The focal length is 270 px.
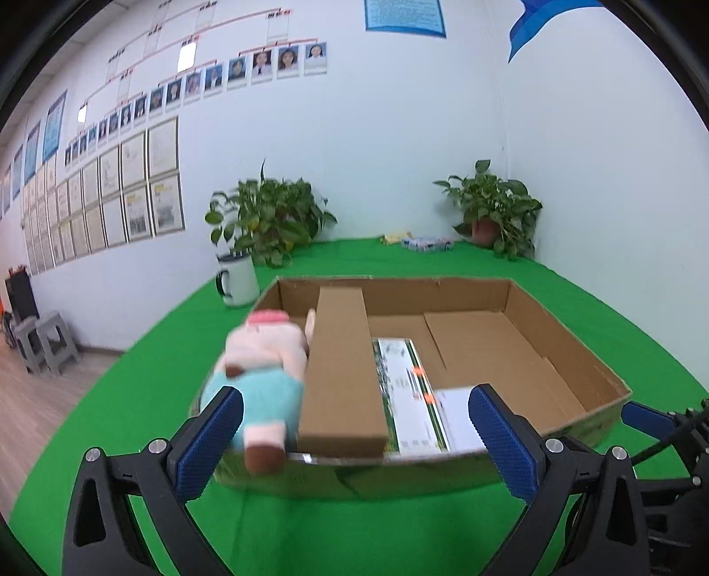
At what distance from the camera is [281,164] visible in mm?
1026

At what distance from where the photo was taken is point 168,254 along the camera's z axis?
1139 mm

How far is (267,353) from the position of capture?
0.203 meters

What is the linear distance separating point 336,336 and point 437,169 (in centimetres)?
107.6

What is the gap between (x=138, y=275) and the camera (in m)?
1.167

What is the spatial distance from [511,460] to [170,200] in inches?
57.93

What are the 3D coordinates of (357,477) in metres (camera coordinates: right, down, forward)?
(0.001, 0.118, 0.160)

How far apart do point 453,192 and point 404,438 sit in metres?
1.127

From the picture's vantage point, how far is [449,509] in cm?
16.2

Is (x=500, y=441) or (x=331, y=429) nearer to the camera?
(x=500, y=441)

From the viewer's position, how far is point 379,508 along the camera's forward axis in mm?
170

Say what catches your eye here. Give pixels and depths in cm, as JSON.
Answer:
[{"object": "white mug", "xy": [237, 279], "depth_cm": 52.5}, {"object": "green-and-white carton", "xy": [401, 386], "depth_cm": 25.8}, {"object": "small packet", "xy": [428, 243], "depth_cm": 95.3}, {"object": "shallow cardboard box", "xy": [572, 355], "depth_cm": 27.4}, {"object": "white flat case", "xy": [457, 417], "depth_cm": 23.5}, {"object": "cardboard divider", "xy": [344, 368], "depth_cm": 20.7}]

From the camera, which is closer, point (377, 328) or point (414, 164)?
point (377, 328)

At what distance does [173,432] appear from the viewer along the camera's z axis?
232 millimetres

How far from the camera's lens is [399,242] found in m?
1.072

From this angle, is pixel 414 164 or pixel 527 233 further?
pixel 414 164

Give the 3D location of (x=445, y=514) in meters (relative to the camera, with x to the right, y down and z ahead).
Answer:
(0.070, 0.163, 0.158)

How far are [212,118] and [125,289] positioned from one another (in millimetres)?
1081
